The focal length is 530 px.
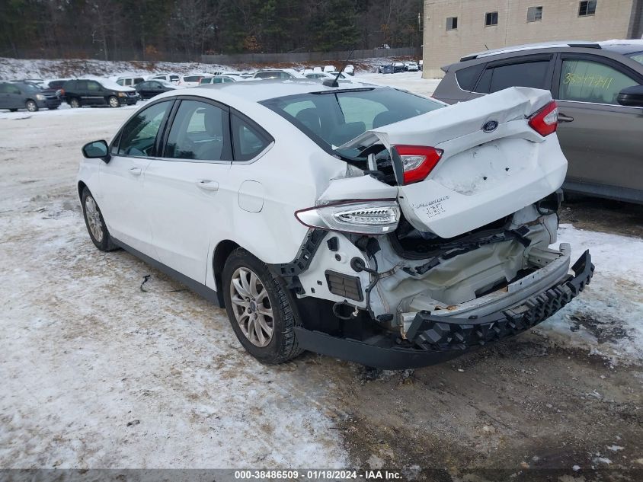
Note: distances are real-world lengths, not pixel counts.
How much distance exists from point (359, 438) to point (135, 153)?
10.2 ft

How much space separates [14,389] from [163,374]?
92cm

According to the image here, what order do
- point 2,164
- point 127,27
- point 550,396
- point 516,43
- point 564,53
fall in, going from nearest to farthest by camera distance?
point 550,396 → point 564,53 → point 2,164 → point 516,43 → point 127,27

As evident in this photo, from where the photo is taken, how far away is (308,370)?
3.40 m

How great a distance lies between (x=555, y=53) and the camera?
592 centimetres

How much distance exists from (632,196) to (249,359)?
4185 mm

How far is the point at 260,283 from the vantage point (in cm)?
324

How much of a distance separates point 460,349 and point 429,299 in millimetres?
300

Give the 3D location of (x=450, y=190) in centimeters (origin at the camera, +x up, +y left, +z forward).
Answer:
(25, -65, 267)

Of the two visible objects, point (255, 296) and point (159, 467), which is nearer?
point (159, 467)

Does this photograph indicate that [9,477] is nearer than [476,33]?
Yes

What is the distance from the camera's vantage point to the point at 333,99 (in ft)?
12.0

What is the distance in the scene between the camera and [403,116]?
12.2ft

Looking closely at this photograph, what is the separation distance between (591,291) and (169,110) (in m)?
3.66

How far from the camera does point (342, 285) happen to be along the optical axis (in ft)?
8.86

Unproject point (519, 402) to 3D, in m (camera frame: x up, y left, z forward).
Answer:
(-0.91, -1.11, 2.97)

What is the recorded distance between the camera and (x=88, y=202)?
576 cm

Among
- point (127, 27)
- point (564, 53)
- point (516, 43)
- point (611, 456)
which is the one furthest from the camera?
point (127, 27)

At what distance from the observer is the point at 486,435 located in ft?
8.95

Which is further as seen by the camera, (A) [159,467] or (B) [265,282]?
(B) [265,282]

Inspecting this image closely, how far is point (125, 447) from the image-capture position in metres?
2.79

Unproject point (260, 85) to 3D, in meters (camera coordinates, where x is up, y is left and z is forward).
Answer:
(1.13, 0.44, 3.85)

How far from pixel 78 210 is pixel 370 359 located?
621cm
